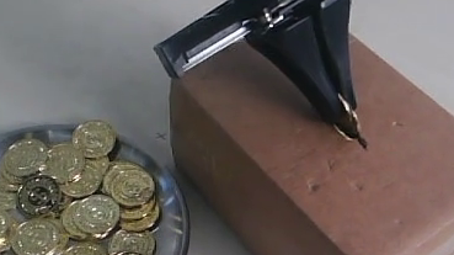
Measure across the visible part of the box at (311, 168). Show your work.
True size ≈ 16.3 cm
Endpoints: (236, 232), (412, 83)
Apparent size = √((412 - 236)² + (232 - 83)²) = 231 px
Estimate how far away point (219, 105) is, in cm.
39.7
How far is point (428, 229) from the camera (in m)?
0.351
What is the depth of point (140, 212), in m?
0.462
